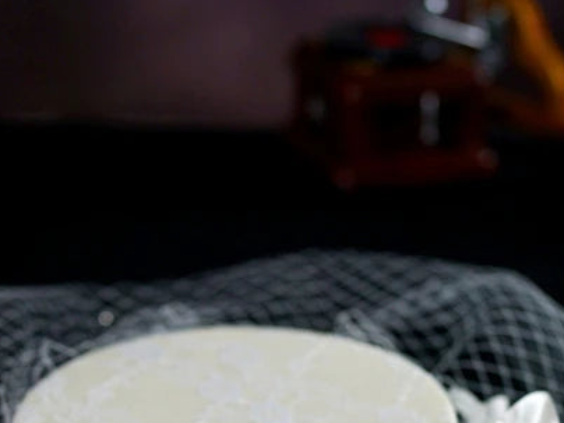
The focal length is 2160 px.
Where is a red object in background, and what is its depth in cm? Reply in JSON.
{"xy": [390, 116], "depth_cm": 120.8}
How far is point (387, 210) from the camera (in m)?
1.166
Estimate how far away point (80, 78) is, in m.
1.335
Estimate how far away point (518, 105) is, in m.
1.262
